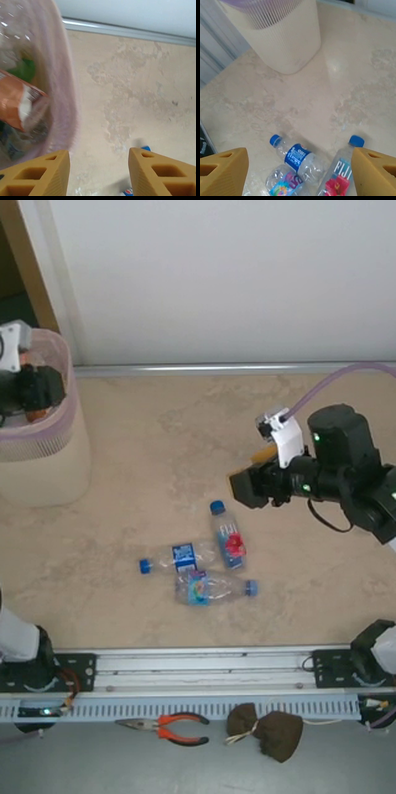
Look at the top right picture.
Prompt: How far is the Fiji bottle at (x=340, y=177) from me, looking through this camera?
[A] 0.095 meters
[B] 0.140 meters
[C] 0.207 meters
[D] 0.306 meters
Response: [D] 0.306 meters

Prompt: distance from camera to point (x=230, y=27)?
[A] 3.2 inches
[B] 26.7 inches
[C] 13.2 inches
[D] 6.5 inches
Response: [B] 26.7 inches

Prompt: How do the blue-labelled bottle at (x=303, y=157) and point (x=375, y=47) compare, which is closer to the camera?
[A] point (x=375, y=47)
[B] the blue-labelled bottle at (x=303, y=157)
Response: [B] the blue-labelled bottle at (x=303, y=157)

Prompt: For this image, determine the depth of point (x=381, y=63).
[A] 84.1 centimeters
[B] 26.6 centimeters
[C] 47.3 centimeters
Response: [C] 47.3 centimeters

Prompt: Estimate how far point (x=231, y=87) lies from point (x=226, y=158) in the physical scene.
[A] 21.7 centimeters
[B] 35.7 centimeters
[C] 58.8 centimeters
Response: [C] 58.8 centimeters

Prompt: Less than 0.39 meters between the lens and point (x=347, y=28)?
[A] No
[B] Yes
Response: [A] No

